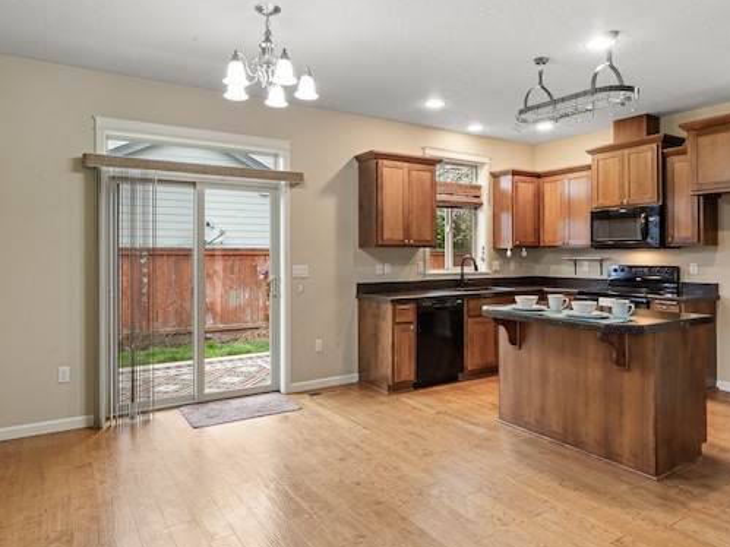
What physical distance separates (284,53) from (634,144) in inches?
157

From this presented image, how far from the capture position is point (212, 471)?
331 centimetres

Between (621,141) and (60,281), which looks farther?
(621,141)

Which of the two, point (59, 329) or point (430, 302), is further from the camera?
point (430, 302)

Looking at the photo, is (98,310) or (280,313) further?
(280,313)

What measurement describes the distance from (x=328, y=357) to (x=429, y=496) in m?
2.61

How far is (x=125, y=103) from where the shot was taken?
14.2ft

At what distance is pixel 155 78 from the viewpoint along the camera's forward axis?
172 inches

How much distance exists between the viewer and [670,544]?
2357 millimetres

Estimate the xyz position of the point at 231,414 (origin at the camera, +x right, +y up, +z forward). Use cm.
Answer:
(-109, -116, 445)

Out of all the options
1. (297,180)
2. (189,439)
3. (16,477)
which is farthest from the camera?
(297,180)

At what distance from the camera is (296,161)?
5.13 m

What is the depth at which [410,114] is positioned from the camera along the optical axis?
5.46 m

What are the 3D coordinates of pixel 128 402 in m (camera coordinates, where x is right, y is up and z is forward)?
(-1.86, -1.01, 4.28)

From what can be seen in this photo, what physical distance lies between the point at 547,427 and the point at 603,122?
3.68 meters

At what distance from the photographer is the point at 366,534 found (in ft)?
8.32

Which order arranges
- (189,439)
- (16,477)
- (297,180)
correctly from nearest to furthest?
(16,477), (189,439), (297,180)

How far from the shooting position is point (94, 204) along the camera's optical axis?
421 centimetres

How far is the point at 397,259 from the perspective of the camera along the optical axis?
19.1 ft

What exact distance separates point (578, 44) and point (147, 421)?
14.1ft

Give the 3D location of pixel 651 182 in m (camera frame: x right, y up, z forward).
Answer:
(2.86, 0.91, 5.10)

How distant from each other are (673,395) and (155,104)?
4.42 meters

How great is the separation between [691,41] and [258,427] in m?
4.19
